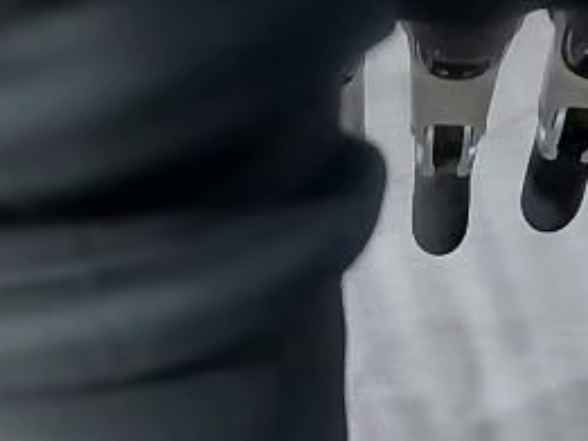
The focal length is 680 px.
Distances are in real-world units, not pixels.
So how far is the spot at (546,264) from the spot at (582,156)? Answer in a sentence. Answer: The distance is about 40.4 cm.
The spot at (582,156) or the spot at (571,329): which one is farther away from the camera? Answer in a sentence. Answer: I'd go with the spot at (571,329).
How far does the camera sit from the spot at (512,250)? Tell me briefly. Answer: 54.9 cm from the camera.
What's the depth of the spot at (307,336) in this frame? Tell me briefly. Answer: Maybe 7.2 cm.
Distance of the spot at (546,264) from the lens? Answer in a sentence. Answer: Its depth is about 53.0 cm.
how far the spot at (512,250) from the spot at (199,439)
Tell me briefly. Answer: About 51.4 cm apart.
